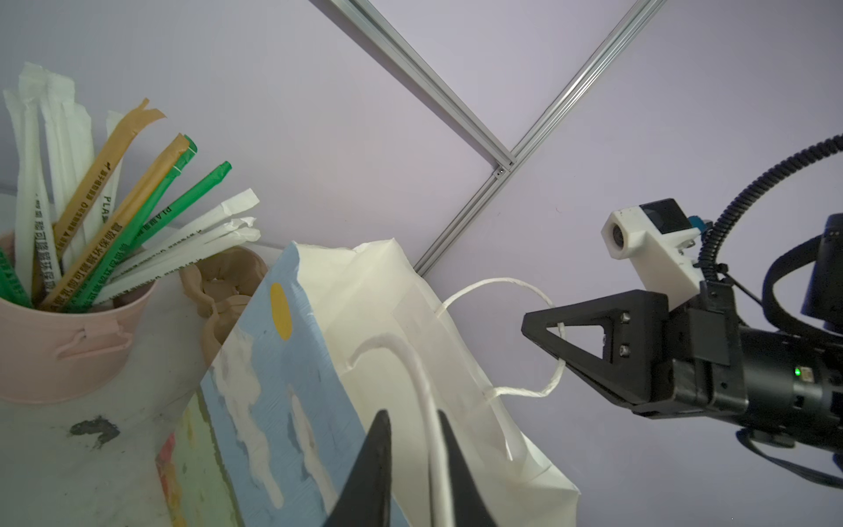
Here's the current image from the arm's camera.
The correct sideways move for the gripper to avoid the pink cup is to the right.
For it to be horizontally centred in the picture, the green straw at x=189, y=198 would have to travel to the right.
Considering only the image's vertical axis, the way the green straw lies from the pink cup is up.
